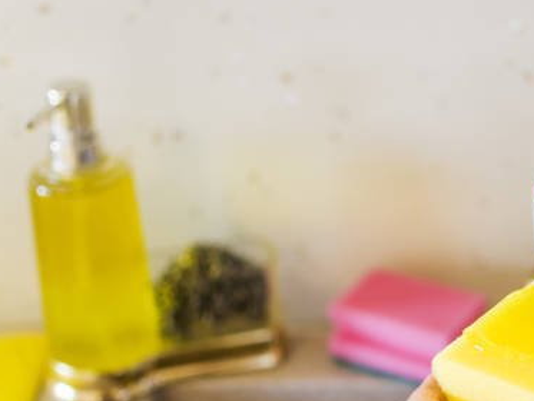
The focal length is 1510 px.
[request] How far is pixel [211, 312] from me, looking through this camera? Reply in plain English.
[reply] From the viewpoint of this photo, pixel [211, 312] is 921 mm away.
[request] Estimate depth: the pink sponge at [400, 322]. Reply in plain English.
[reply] From the viewpoint of this photo, the pink sponge at [400, 322] is 898 mm away.
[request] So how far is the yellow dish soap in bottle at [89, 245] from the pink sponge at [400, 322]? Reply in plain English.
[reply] A string stretched from the yellow dish soap in bottle at [89, 245] to the pink sponge at [400, 322] would measure 186 mm.
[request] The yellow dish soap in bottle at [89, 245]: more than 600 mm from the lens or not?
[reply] Yes
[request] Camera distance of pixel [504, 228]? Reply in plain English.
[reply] The estimated depth of pixel [504, 228] from the camera is 942 mm.
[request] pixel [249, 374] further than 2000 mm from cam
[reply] No
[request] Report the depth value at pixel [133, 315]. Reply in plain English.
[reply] The camera is separated from pixel [133, 315] by 900 mm.
